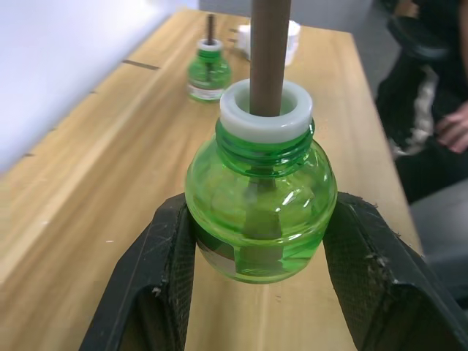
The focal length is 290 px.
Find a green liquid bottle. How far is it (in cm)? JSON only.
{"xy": [208, 71], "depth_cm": 27.7}
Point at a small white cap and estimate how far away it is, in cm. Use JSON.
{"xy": [252, 128], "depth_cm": 6.2}
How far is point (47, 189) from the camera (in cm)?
20.2
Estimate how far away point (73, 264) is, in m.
0.16
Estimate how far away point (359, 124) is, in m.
0.28
